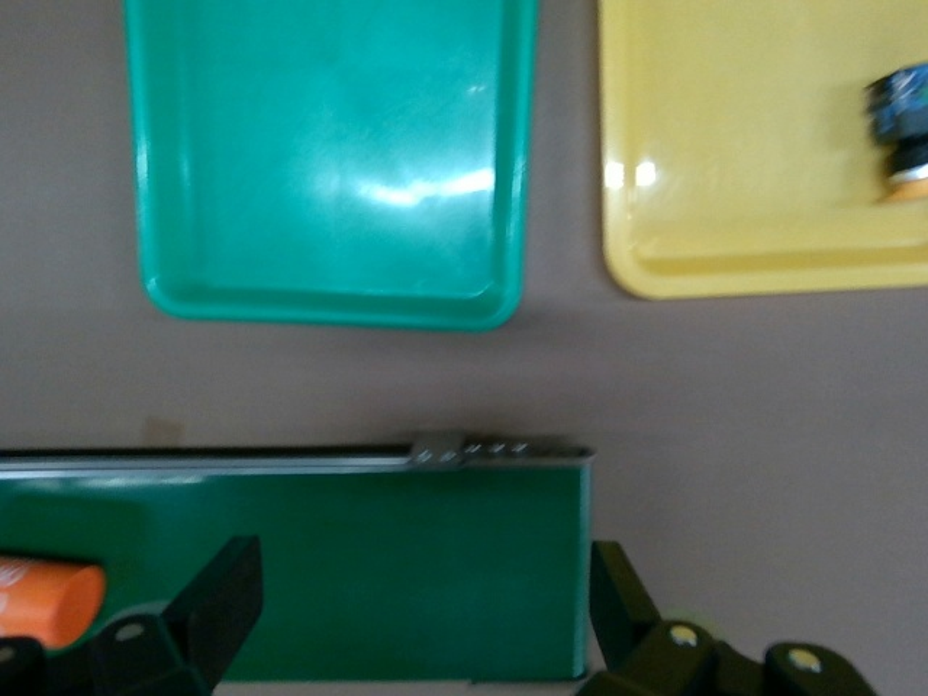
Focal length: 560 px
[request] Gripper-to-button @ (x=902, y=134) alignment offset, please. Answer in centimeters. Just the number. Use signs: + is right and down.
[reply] 27.9, -17.1
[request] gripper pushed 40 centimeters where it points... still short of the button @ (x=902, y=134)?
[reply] no
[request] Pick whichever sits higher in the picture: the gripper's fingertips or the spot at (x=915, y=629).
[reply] the gripper's fingertips
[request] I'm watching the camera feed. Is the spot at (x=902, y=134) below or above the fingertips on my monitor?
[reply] above
